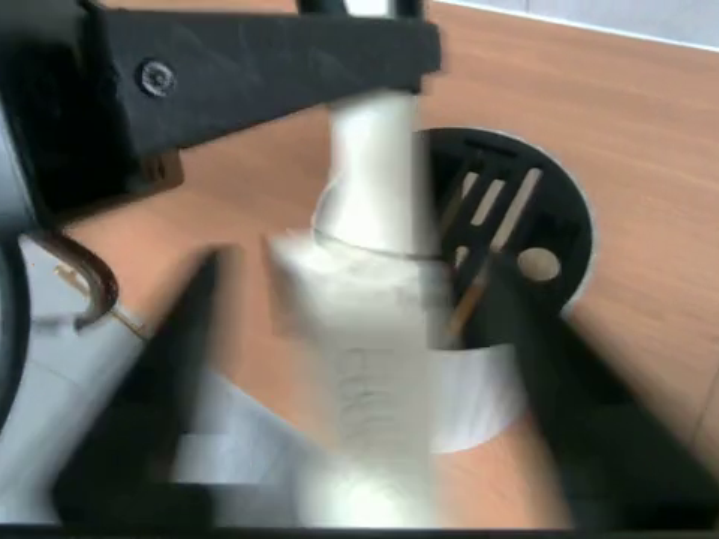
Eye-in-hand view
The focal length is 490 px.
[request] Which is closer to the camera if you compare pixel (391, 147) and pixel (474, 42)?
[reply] pixel (391, 147)
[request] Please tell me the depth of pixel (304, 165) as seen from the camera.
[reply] about 558mm
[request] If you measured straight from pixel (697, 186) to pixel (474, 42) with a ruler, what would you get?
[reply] about 302mm
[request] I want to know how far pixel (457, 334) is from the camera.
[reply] about 238mm
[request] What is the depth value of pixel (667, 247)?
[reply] about 443mm
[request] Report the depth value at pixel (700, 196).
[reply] about 462mm
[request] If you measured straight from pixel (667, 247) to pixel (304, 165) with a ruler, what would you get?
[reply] about 362mm
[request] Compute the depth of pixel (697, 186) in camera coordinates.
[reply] about 467mm
